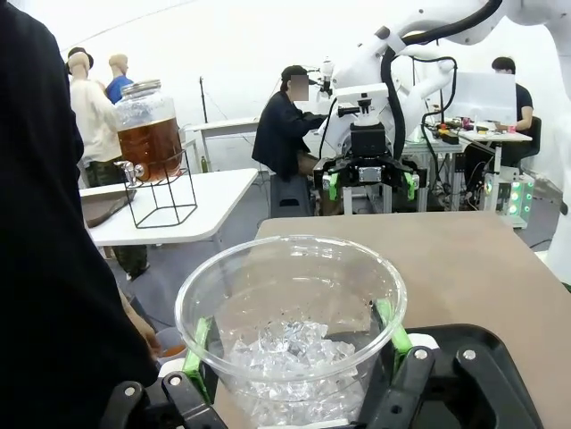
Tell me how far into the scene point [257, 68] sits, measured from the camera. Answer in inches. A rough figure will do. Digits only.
135
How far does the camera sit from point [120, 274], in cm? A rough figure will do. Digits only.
229
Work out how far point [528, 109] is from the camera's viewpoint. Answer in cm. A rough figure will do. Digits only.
230
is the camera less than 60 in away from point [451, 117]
No.
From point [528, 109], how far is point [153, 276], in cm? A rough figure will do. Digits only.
361
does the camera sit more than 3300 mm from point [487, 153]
No.
